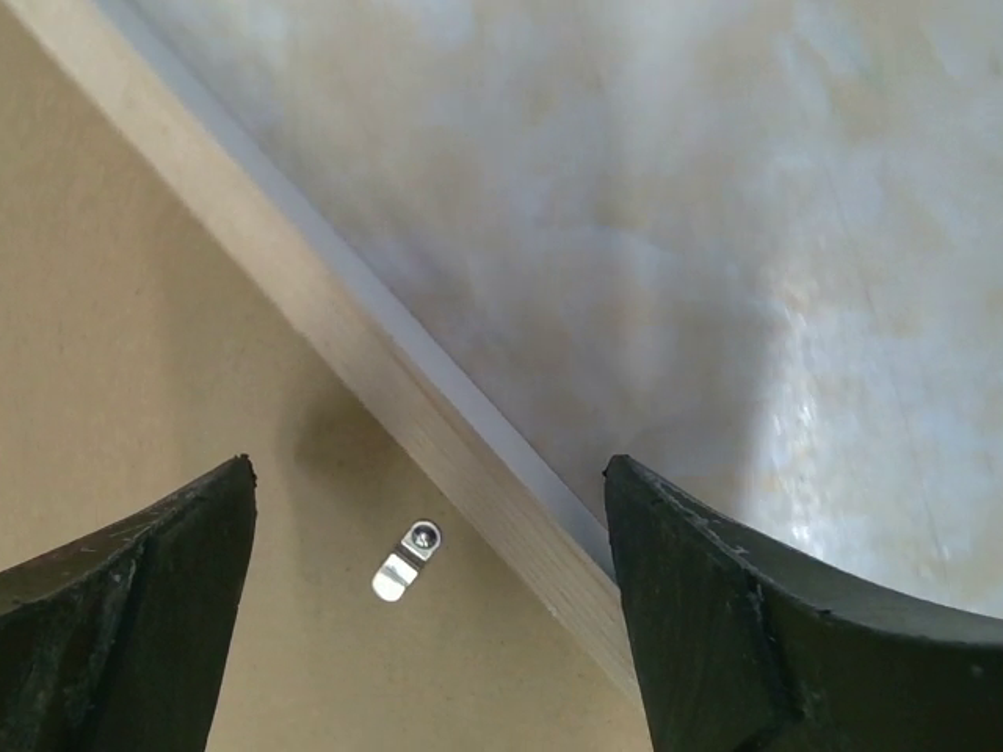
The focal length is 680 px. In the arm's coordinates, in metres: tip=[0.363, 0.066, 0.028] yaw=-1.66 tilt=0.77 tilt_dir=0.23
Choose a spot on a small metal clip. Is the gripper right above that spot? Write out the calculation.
Small metal clip: at (420, 541)
Where the gripper would land: (447, 458)
Gap right in the image ≈ -0.007 m
Gap up in the image ≈ -0.022 m
Image right, in the arm's axes = (cos(yaw), sin(yaw)) = (cos(-1.66), sin(-1.66)) = (-0.089, -0.996)
Image up, in the arm's axes = (-sin(yaw), cos(yaw)) = (0.996, -0.089)
Move = gap right × image right + gap up × image up = -0.007 × (-0.089, -0.996) + (-0.022) × (0.996, -0.089) = (-0.021, 0.009) m
Target = tip + move = (0.363, 0.066) + (-0.021, 0.009) = (0.342, 0.075) m
Distance to move = √((-0.021)² + 0.009²) = 0.023 m
Lined up (within 0.02 m)? 0.023 ≥ 0.02, so no
